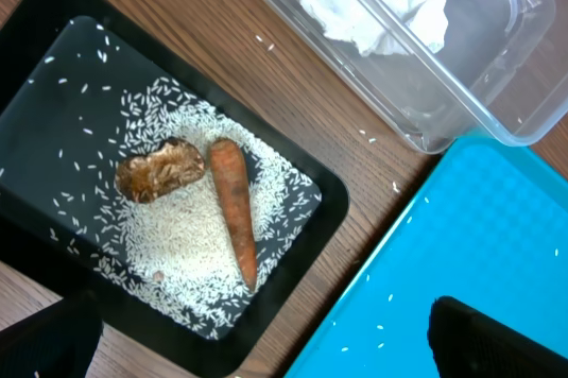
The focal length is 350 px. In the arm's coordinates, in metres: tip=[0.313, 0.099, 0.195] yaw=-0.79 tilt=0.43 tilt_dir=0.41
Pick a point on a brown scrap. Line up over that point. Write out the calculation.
Brown scrap: pixel (160, 170)
Spot straight below the gripper: (228, 218)
Gap right in the picture ~ -0.051 m
Gap up in the picture ~ 0.037 m
Picture right, in the arm's axes = (cos(yaw), sin(yaw)) = (cos(-0.79), sin(-0.79)) = (0.704, -0.710)
Picture up, in the arm's axes = (-sin(yaw), cos(yaw)) = (0.710, 0.704)
Move = gap right * picture right + gap up * picture up = -0.051 * (0.704, -0.710) + 0.037 * (0.710, 0.704) = (-0.010, 0.062) m
Goal = tip + move = (0.313, 0.099) + (-0.010, 0.062) = (0.303, 0.161) m
Length of the move = sqrt((-0.010)**2 + 0.062**2) = 0.063 m
Lined up before the move (within 0.02 m)? 0.063 >= 0.02, so no
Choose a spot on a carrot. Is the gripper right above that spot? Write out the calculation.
Carrot: pixel (234, 225)
Spot straight below the gripper: (228, 218)
Gap right in the picture ~ 0.004 m
Gap up in the picture ~ -0.006 m
Picture right, in the arm's axes = (cos(yaw), sin(yaw)) = (cos(-0.79), sin(-0.79)) = (0.704, -0.710)
Picture up, in the arm's axes = (-sin(yaw), cos(yaw)) = (0.710, 0.704)
Move = gap right * picture right + gap up * picture up = 0.004 * (0.704, -0.710) + (-0.006) * (0.710, 0.704) = (-0.001, -0.007) m
Goal = tip + move = (0.313, 0.099) + (-0.001, -0.007) = (0.312, 0.092) m
Length of the move = sqrt((-0.001)**2 + (-0.007)**2) = 0.007 m
Lined up (within 0.02 m)? 0.007 < 0.02, so yes
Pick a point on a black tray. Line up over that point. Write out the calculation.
Black tray: pixel (21, 134)
Spot straight below the gripper: (228, 218)
Gap right in the picture ~ -0.158 m
Gap up in the picture ~ 0.064 m
Picture right, in the arm's axes = (cos(yaw), sin(yaw)) = (cos(-0.79), sin(-0.79)) = (0.704, -0.710)
Picture up, in the arm's axes = (-sin(yaw), cos(yaw)) = (0.710, 0.704)
Move = gap right * picture right + gap up * picture up = -0.158 * (0.704, -0.710) + 0.064 * (0.710, 0.704) = (-0.066, 0.157) m
Goal = tip + move = (0.313, 0.099) + (-0.066, 0.157) = (0.247, 0.256) m
Length of the move = sqrt((-0.066)**2 + 0.157**2) = 0.170 m
Lined up before the move (within 0.02 m)? 0.170 >= 0.02, so no
